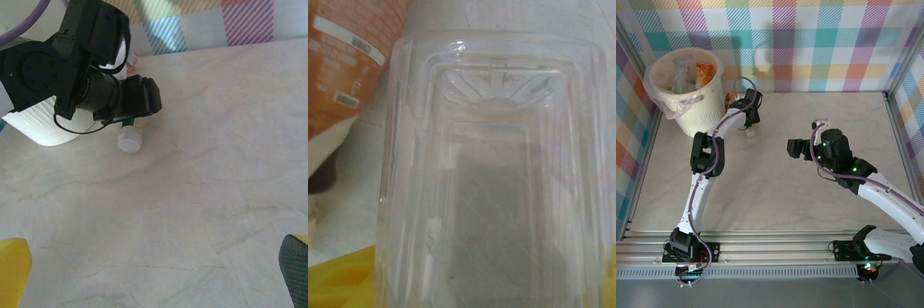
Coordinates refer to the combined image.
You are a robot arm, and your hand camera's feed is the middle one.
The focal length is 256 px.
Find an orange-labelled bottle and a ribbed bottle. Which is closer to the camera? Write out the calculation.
Orange-labelled bottle: pixel (343, 61), depth ≈ 7.5 cm
Ribbed bottle: pixel (493, 165), depth ≈ 11.1 cm
Compare the depths: 7.5 < 11.1
Closer to the camera: orange-labelled bottle
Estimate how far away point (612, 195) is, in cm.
11.1
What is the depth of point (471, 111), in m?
0.114
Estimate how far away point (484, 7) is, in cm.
12.2
